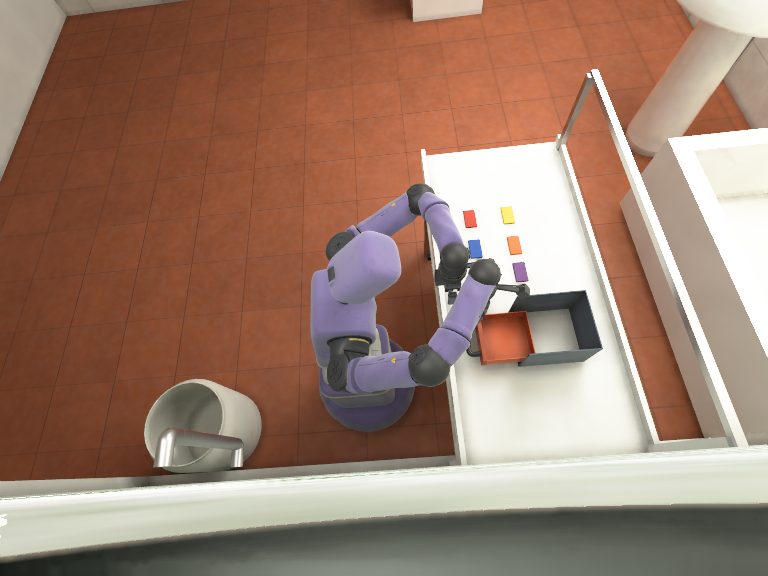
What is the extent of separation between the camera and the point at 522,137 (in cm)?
248.2

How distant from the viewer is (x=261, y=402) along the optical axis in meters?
1.965

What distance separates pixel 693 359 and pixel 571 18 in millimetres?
2488

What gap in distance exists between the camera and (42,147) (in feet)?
9.185

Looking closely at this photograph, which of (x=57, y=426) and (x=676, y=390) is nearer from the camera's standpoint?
(x=676, y=390)

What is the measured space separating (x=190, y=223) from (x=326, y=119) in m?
1.092

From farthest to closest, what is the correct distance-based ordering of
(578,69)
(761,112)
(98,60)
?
(98,60) → (578,69) → (761,112)

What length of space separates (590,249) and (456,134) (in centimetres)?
148.6

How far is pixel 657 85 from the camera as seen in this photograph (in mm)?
2094

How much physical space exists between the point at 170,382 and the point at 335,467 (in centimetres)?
96.5

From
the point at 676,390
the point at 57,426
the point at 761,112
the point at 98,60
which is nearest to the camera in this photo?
the point at 676,390

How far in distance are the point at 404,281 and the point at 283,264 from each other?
2.243 ft

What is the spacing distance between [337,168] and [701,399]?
2.167m

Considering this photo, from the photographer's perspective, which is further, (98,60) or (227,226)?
(98,60)

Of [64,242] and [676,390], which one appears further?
[64,242]

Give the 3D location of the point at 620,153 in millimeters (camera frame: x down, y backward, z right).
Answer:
(-366, -1107, 644)

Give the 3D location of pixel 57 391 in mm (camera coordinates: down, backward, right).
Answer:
(528, -2076, -1667)

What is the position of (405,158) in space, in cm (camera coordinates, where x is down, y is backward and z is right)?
(-79.4, -249.3, 13.2)

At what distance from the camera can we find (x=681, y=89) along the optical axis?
1.972 metres

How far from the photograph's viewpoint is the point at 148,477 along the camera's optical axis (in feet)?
5.842

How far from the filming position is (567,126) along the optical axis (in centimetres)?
140.0

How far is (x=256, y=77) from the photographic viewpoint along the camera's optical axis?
290.2 centimetres

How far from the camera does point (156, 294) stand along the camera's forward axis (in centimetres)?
225.6
